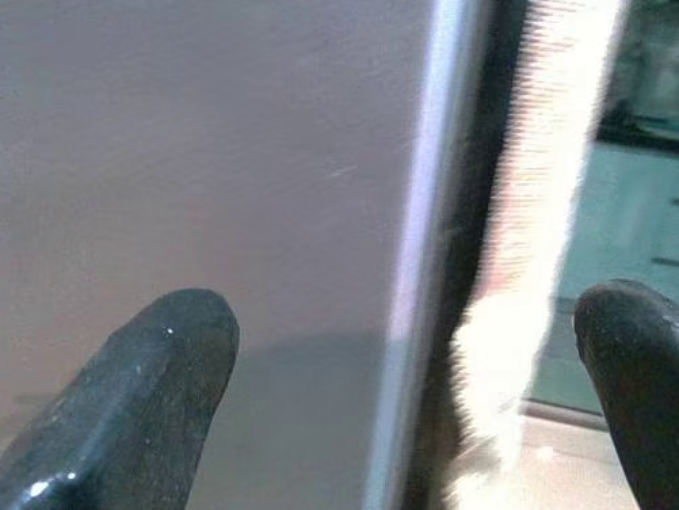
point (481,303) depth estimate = 6 in
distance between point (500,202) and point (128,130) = 4 in
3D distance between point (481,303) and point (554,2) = 3 in
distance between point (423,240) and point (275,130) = 2 in
